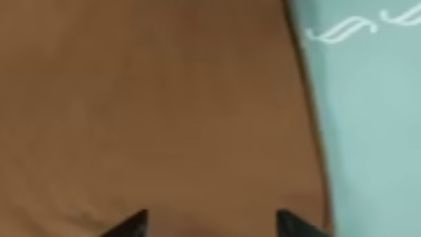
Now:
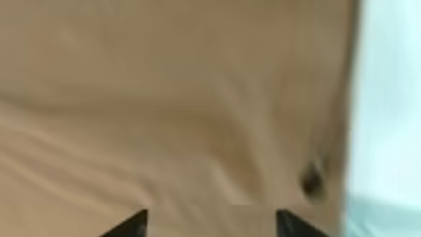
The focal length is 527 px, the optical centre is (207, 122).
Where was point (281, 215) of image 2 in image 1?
on the gripper
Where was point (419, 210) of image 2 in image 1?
out of view
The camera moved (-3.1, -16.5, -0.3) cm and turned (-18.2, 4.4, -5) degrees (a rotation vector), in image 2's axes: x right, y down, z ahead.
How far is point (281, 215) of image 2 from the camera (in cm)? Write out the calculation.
In image 1: it moves with the camera, so can't triangulate
Estimated depth ≈ 19.1 cm
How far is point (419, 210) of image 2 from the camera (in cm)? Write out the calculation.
In image 1: out of view, so can't triangulate
Estimated depth ≈ 21.4 cm
